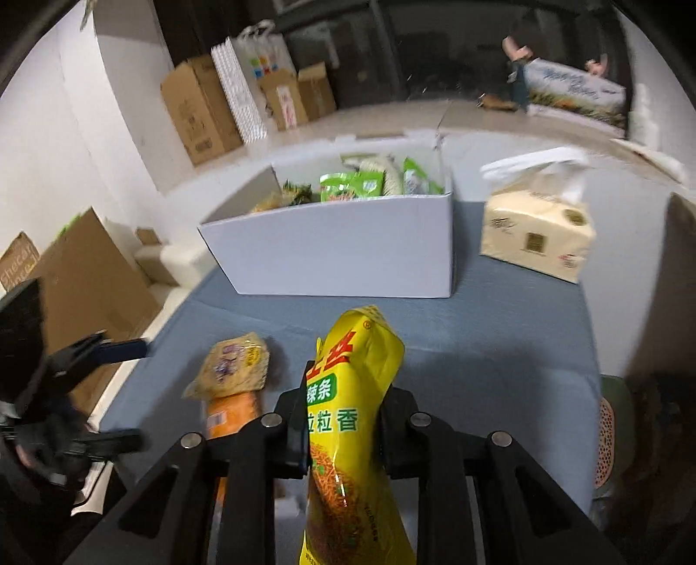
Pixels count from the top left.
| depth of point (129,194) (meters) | 0.84 |
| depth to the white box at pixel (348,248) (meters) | 0.25 |
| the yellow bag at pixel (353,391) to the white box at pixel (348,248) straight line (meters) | 0.18 |
